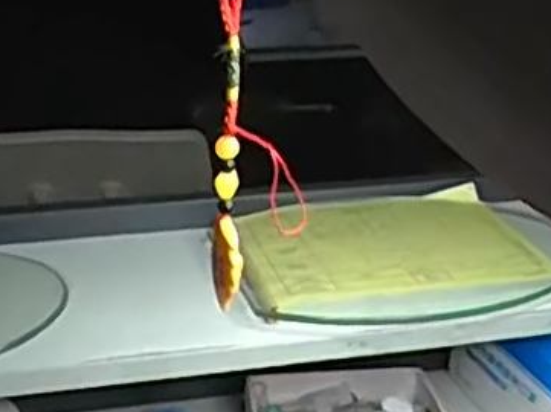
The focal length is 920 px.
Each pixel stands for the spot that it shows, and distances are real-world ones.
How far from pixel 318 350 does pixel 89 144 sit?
2.523 feet

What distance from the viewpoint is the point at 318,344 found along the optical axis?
494 mm

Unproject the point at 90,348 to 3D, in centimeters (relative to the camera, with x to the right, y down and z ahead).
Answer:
(-9.6, 7.4, 47.1)

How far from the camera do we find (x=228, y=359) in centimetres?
47.8

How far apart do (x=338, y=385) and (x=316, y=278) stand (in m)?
0.131

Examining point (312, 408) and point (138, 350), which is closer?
point (138, 350)

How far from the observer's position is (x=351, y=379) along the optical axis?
65.6 centimetres

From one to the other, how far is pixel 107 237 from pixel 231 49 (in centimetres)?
31.4

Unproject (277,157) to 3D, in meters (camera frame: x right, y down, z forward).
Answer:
(0.000, -0.016, 0.305)

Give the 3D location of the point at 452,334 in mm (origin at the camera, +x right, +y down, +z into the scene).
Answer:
(97, 71, 513)

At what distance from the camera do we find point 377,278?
0.539 meters

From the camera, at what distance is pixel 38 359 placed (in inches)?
18.32

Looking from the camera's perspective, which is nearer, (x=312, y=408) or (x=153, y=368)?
(x=153, y=368)

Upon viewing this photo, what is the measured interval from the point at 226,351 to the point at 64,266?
0.131m

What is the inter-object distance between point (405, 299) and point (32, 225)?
9.59 inches

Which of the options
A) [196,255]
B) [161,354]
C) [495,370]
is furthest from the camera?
[495,370]

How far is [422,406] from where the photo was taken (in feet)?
2.073

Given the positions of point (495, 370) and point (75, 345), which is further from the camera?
point (495, 370)

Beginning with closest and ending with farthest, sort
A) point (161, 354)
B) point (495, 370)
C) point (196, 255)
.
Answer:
point (161, 354) → point (196, 255) → point (495, 370)

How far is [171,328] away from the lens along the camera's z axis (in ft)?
1.608

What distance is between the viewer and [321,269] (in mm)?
543

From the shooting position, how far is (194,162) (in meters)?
1.207

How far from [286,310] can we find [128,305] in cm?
9.1
